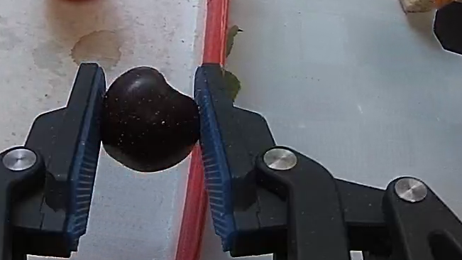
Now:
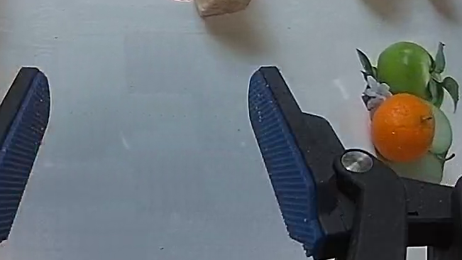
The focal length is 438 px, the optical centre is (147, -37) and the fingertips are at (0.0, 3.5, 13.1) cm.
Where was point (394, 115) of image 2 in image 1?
out of view
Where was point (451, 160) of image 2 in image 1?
out of view
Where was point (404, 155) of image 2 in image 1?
out of view
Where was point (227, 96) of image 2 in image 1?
[426, 79]
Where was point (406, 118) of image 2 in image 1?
out of view
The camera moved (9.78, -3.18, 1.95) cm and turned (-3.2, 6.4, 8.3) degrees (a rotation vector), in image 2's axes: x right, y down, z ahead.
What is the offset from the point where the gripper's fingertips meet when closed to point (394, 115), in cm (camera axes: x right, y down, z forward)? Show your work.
In image 1: out of view, so can't triangulate
Depth ≈ 17.4 cm
Right of the camera ≈ 11.7 cm
Down from the camera ≈ 7.2 cm
From the fingertips = (right, down, depth) − fingertips = (11.7, 7.2, 17.4) − (0.0, 3.5, 13.1) = (11.7, 3.7, 4.3) cm
Is that point where the fingertips would close? no
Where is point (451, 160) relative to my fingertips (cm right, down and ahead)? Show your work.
In image 1: out of view, so can't triangulate
Depth ≈ 18.4 cm
Right of the camera ≈ 17.2 cm
Down from the camera ≈ 11.1 cm
From the fingertips = (right, down, depth) − fingertips = (17.2, 11.1, 18.4) − (0.0, 3.5, 13.1) = (17.2, 7.6, 5.3) cm
Is that point where the fingertips would close? no
